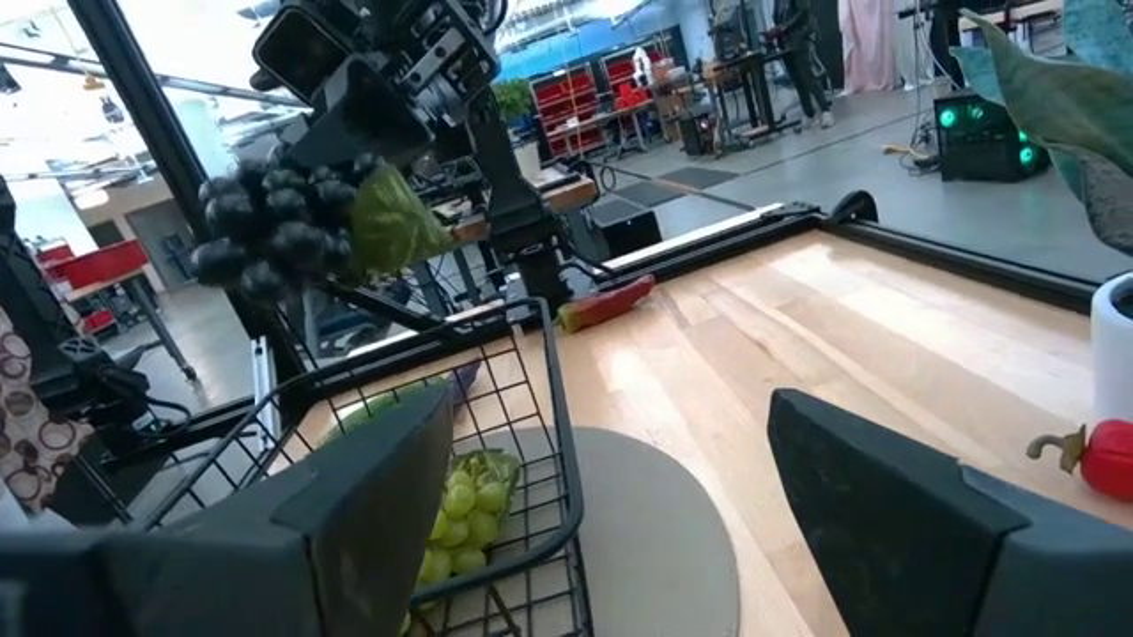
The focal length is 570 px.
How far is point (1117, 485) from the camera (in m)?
0.268
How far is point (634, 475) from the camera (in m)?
0.409
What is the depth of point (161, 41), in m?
4.065
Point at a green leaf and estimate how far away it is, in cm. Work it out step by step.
Position in the image: (393, 211)
Edges: (355, 195), (414, 263)
Span in pixels = √((414 − 355)² + (263 − 195)²) = 90 px
True span ≈ 4.1 cm
Depth = focal length × true span / span in pixels = 570 × 4.1 / 90 = 26.0 cm
